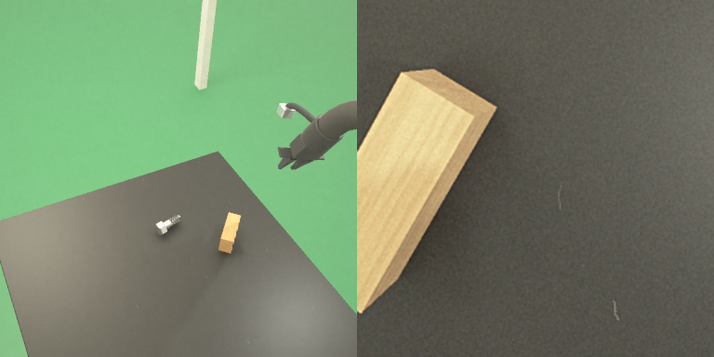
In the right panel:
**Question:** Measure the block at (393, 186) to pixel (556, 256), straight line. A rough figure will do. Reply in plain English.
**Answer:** As the crow flies, the block at (393, 186) to pixel (556, 256) is 3 in.

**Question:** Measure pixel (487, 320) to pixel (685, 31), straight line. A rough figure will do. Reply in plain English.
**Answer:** As the crow flies, pixel (487, 320) to pixel (685, 31) is 6 in.

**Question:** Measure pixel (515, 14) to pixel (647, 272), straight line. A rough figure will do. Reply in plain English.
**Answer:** As the crow flies, pixel (515, 14) to pixel (647, 272) is 5 in.

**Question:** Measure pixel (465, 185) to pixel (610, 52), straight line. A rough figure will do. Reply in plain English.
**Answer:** As the crow flies, pixel (465, 185) to pixel (610, 52) is 3 in.

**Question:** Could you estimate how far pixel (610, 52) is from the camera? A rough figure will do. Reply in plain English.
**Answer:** Looking through the camera, pixel (610, 52) is about 13 in away.

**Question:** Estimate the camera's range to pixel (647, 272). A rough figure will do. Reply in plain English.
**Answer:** The distance between the lens and pixel (647, 272) is 14 in.

